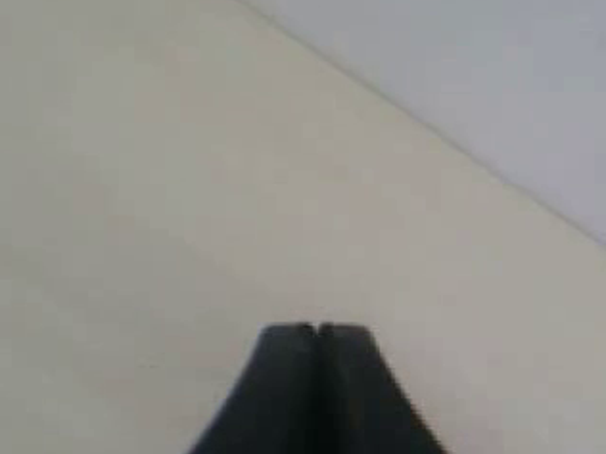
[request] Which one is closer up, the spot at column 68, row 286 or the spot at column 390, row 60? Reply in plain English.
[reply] The spot at column 68, row 286 sits closer.
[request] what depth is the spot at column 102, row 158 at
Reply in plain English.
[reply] Around 45.1 cm.
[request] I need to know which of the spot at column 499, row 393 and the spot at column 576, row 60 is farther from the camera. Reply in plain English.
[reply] The spot at column 576, row 60 is further away.
